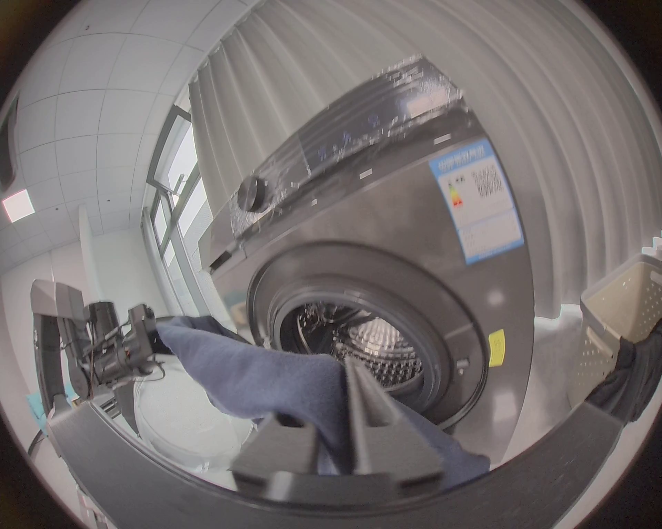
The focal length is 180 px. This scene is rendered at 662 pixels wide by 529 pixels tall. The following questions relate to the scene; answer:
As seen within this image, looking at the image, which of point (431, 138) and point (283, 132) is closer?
point (431, 138)

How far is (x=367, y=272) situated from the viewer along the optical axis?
218mm

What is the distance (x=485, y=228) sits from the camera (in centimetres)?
13.8

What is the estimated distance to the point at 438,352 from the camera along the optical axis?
0.201m

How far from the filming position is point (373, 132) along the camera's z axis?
15.2cm

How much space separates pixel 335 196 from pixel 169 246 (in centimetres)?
342.7

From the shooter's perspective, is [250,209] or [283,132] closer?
[250,209]

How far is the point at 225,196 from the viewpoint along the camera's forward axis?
3.366ft

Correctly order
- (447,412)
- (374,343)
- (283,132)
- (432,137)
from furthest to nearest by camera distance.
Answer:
1. (283,132)
2. (374,343)
3. (447,412)
4. (432,137)

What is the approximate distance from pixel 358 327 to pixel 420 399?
1.284 ft

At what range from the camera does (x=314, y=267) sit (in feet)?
0.834

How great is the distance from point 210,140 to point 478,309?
64.37 inches

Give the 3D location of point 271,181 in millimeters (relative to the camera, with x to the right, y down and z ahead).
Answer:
(-85, -116, 232)

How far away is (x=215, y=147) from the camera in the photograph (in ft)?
3.185

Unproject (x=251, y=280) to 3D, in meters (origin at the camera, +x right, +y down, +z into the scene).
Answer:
(-0.152, 0.031, 0.321)

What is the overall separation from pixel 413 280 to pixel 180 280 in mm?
3324

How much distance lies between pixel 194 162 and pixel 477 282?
232.0cm

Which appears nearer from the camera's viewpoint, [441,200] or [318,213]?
[441,200]

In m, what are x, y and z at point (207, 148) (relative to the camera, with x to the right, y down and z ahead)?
(-0.915, -0.852, 1.012)

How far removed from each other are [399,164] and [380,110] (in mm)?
61

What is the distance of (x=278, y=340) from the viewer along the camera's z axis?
347 mm

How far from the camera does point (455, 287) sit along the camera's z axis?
0.548ft

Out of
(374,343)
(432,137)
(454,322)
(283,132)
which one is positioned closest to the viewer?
(432,137)
